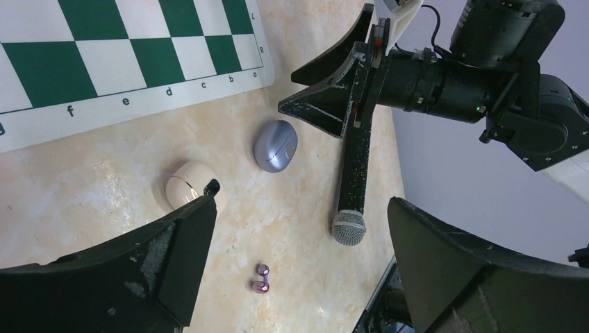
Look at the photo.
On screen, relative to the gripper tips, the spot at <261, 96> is higher.
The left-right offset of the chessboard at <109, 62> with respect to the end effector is 13.5 cm left.
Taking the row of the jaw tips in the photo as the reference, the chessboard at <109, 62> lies above it.
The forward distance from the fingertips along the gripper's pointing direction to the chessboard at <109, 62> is 11.1 cm.
